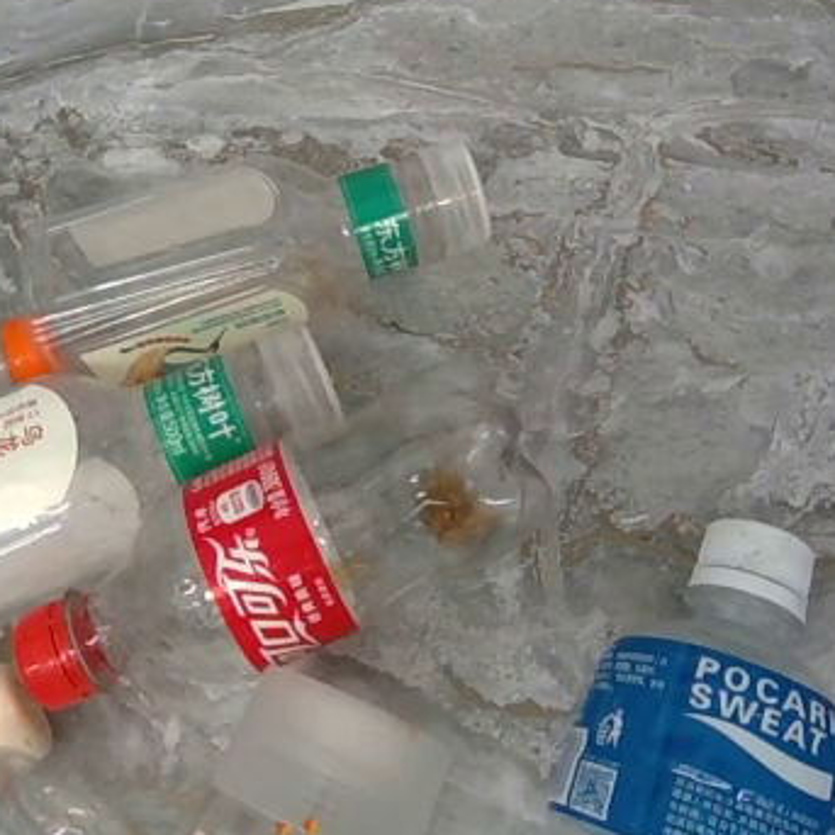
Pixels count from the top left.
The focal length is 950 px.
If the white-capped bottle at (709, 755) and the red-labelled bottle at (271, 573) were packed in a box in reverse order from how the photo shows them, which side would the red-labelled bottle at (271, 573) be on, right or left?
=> right
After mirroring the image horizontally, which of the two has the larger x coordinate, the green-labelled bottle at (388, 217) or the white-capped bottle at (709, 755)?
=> the green-labelled bottle
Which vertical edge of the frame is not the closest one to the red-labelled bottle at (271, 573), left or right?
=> right
